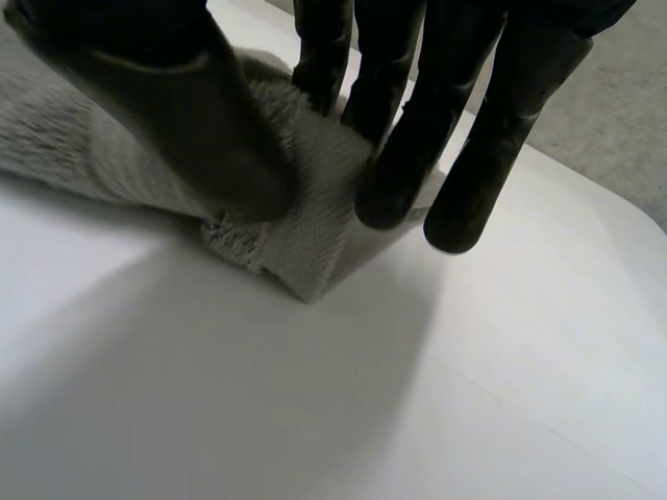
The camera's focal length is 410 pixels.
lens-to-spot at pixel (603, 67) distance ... 524 millimetres
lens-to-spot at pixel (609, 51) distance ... 516 millimetres
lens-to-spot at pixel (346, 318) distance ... 143 millimetres
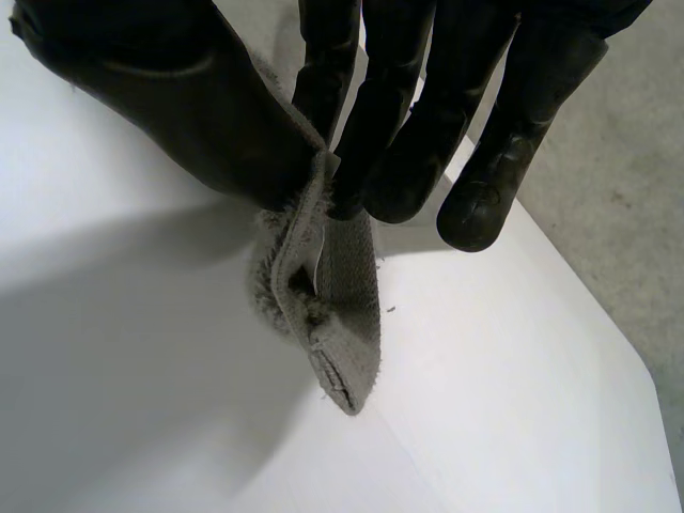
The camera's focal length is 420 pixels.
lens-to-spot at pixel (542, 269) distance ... 518 millimetres
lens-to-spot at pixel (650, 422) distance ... 474 millimetres
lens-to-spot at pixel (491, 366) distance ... 285 millimetres
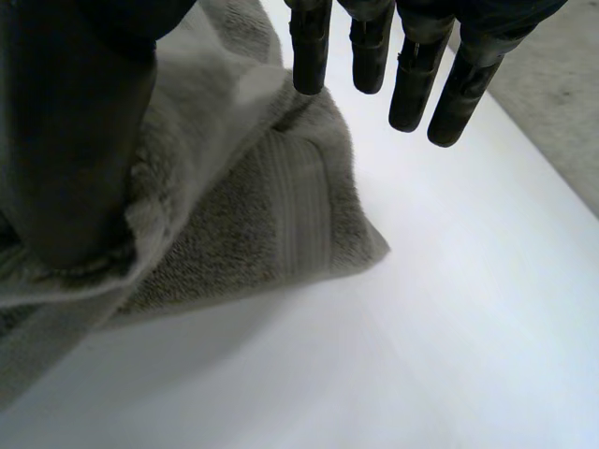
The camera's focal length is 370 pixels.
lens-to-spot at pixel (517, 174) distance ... 495 millimetres
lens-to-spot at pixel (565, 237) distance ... 470 millimetres
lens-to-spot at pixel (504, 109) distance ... 616 millimetres
